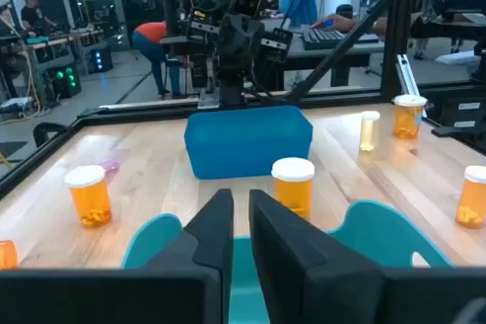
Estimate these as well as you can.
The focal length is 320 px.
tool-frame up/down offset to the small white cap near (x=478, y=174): down: 73mm
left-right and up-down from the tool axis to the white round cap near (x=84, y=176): left: 161mm and down: 102mm
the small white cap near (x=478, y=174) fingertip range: 319mm
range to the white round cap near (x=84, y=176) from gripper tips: 309mm
